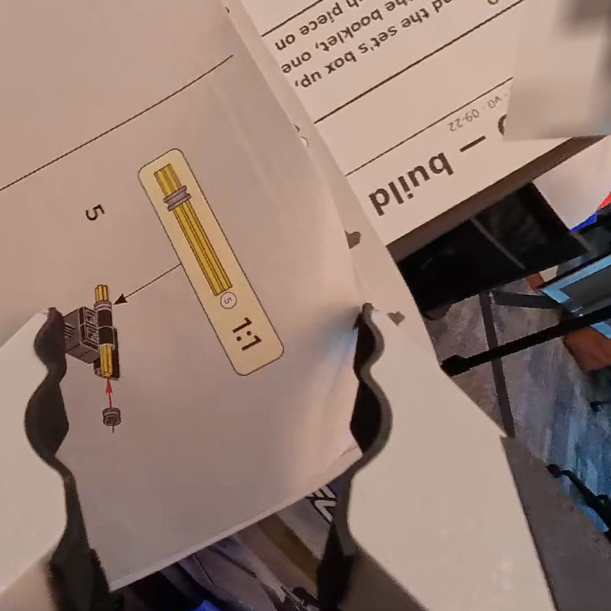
### Compared with point (593, 333), is point (334, 283) farther from the camera? Return a boolean.
False

### Compared with point (45, 328), is point (186, 349) farther from the camera? Return a boolean.
True

### Compared with point (212, 590), is point (240, 382) farther from the camera? Return a boolean.
False

### Along the viewing direction, how far away is point (511, 586)?
That's 6.8 cm.

